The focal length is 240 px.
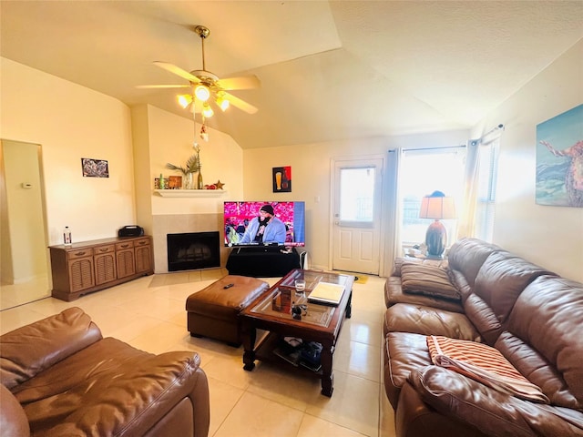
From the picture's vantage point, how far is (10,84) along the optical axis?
104 inches

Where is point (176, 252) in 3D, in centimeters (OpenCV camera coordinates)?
(-198, 59, 409)

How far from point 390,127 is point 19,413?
4139mm

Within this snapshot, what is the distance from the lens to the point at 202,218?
426cm

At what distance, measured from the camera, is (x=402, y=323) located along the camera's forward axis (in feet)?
5.55

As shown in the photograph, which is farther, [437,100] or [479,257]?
[437,100]

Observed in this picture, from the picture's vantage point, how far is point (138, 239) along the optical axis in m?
3.73

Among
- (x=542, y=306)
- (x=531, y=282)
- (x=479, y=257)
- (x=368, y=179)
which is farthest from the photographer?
(x=368, y=179)

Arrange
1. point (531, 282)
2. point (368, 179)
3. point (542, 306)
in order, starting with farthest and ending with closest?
point (368, 179), point (531, 282), point (542, 306)

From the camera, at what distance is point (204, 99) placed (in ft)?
6.77

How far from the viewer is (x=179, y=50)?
252 cm

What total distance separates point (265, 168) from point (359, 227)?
6.92ft

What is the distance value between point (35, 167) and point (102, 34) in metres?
2.61

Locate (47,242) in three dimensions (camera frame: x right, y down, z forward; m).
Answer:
(-3.16, 0.31, 3.08)

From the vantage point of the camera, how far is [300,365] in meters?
1.73

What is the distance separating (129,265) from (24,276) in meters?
1.68

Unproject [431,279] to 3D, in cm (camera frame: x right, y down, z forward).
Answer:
(125, 55, 212)

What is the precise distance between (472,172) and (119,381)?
382 cm

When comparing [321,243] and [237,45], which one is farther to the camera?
[321,243]

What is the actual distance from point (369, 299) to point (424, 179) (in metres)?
2.02

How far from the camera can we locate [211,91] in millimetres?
2227

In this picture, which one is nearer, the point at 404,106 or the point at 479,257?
the point at 479,257

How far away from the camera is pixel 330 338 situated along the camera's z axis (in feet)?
5.08
